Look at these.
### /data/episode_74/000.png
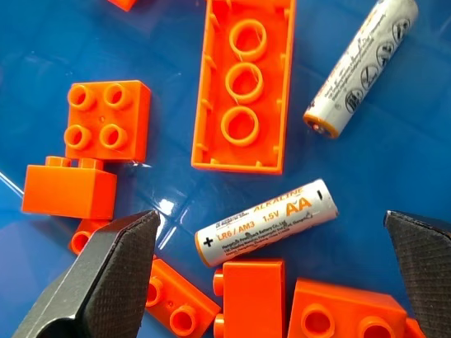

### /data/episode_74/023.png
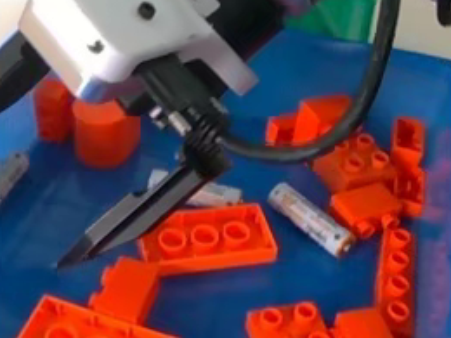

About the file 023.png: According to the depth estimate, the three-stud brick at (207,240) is 305 mm from the camera.
